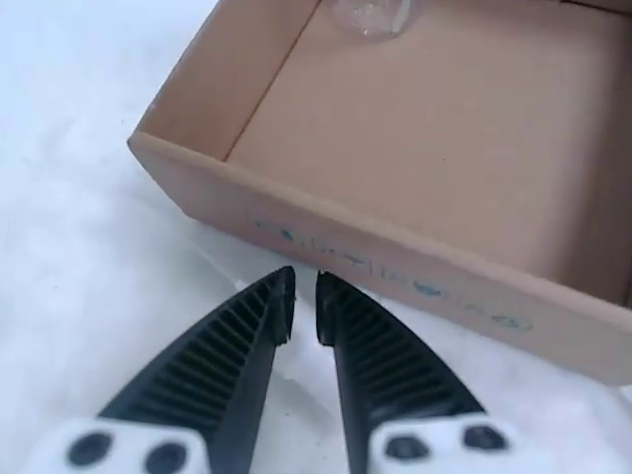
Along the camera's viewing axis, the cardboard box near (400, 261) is 0.128 meters out.
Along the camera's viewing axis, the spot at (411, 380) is 0.095 meters out.
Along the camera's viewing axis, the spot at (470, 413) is 0.084 meters out.
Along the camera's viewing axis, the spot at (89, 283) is 0.182 meters out.
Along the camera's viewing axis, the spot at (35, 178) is 0.208 meters out.
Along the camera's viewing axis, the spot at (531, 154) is 0.180 meters out.
